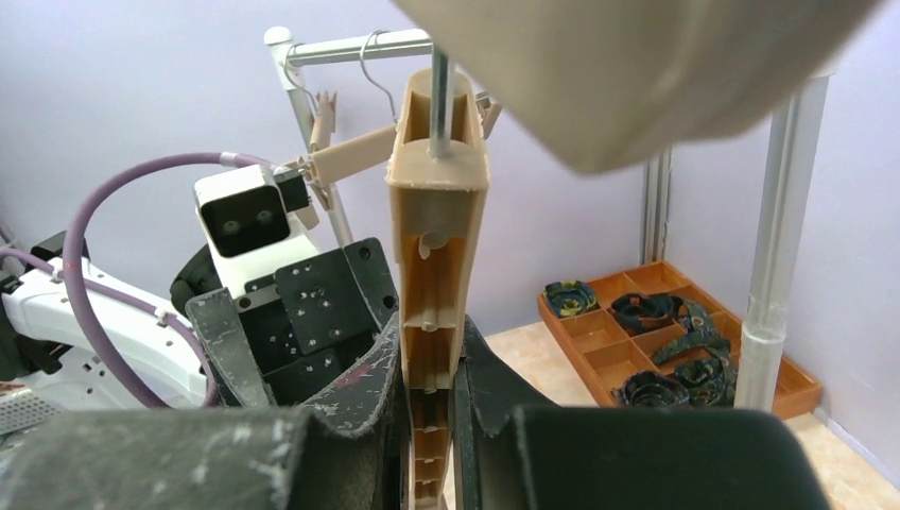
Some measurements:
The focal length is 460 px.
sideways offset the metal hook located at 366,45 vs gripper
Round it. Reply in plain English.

From here, 7 cm to the left.

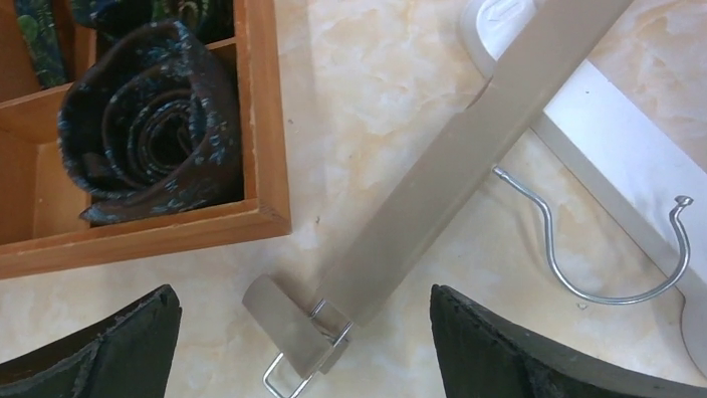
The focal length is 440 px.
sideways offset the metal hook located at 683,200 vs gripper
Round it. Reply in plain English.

From here, 14 cm to the right.

